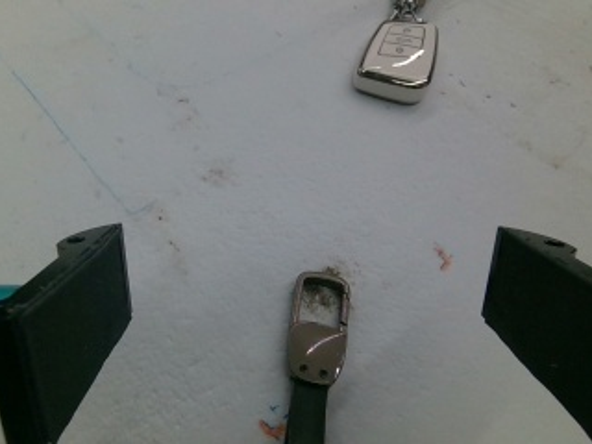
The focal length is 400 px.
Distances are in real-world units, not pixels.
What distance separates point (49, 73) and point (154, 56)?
0.193ft

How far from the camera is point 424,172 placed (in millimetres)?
203

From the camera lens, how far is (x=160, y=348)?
5.56 inches

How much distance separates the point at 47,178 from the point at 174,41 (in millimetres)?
117

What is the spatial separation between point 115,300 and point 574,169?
0.227 m

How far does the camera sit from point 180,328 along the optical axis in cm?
14.6

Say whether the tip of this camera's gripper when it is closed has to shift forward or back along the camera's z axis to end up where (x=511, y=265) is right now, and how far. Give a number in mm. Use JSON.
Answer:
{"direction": "back", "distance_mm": 18}

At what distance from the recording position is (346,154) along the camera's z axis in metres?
0.204

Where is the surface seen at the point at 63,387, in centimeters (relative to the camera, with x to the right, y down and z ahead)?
(-4.0, 2.9, 6.6)

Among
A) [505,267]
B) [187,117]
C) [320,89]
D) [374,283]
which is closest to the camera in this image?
[505,267]

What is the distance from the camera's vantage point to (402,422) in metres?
0.138

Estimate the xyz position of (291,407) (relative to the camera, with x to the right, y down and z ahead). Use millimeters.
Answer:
(-2, 61, 131)

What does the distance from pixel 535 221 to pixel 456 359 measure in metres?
0.083

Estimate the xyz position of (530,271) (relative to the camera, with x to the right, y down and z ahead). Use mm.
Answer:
(50, 11, 90)

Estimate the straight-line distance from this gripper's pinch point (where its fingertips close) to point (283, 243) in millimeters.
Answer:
58

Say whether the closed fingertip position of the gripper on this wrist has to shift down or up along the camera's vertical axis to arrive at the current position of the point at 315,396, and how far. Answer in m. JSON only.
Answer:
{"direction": "down", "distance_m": 0.050}

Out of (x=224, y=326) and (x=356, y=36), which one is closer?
(x=224, y=326)

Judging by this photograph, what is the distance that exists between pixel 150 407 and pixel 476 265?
140mm

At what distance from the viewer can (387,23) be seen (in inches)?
9.83

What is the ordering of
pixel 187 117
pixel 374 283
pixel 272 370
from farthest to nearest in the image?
pixel 187 117 > pixel 374 283 > pixel 272 370

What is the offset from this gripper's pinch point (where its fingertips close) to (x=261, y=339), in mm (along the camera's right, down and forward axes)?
(-14, 36, 34)

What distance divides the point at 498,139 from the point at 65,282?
0.722 ft

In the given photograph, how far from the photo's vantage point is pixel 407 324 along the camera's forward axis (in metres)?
0.157

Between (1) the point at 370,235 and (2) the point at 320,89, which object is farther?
(2) the point at 320,89

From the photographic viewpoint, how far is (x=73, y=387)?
2.73 inches

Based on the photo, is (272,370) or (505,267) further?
(272,370)

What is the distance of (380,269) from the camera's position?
170 millimetres
